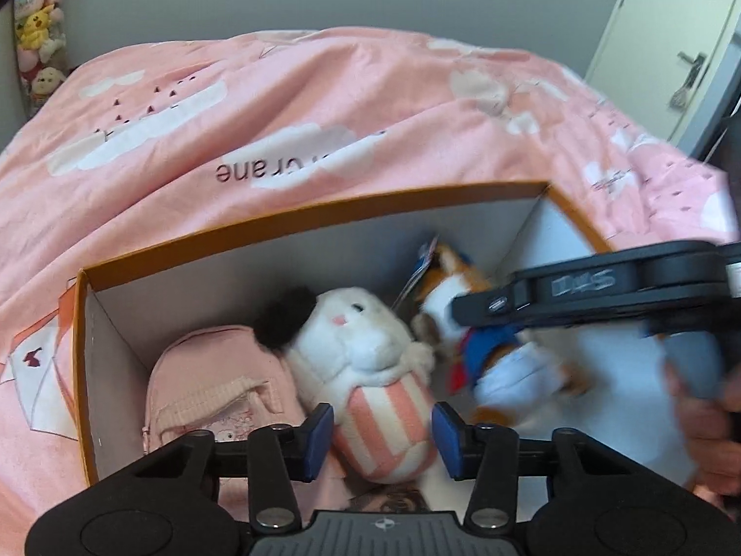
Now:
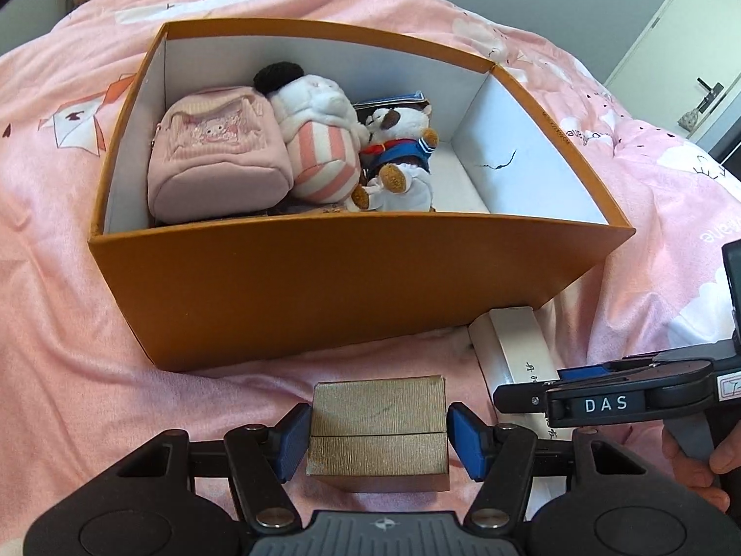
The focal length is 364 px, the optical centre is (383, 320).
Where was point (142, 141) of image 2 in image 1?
hidden
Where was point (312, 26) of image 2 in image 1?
[304, 215]
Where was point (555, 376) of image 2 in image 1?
out of view
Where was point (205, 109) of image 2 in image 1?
[202, 414]
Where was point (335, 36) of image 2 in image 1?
[345, 217]
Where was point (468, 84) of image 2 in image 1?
[519, 215]
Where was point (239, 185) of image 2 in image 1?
hidden
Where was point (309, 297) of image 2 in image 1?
out of view
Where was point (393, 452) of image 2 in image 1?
out of view
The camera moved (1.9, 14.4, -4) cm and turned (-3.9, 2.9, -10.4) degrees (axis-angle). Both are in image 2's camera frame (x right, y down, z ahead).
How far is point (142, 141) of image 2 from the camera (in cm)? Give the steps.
Same point in image 1: hidden, so can't triangulate
Depth ≈ 14.3 cm
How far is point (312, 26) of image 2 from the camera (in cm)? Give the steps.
Same point in image 1: (304, 215)
Lens distortion: too large to triangulate
Depth ≈ 19.1 cm
